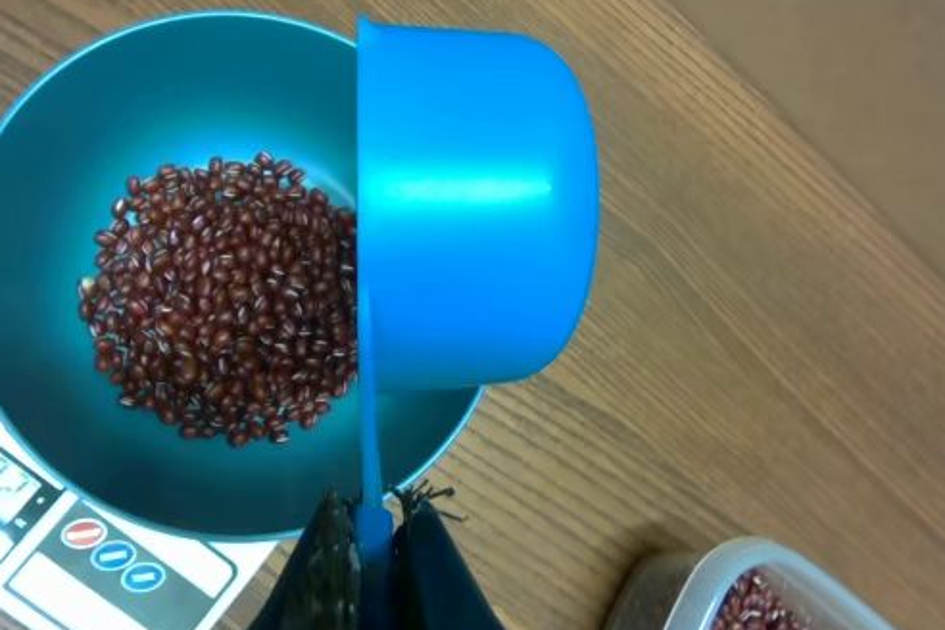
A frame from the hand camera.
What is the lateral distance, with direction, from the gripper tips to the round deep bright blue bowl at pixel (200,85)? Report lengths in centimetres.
left by 7.2 cm
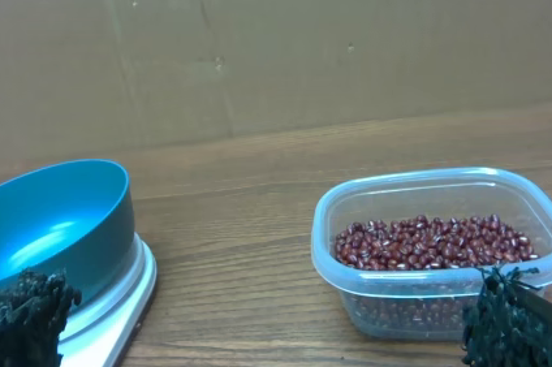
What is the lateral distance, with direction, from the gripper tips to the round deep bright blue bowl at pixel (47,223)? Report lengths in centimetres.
left by 22.2 cm
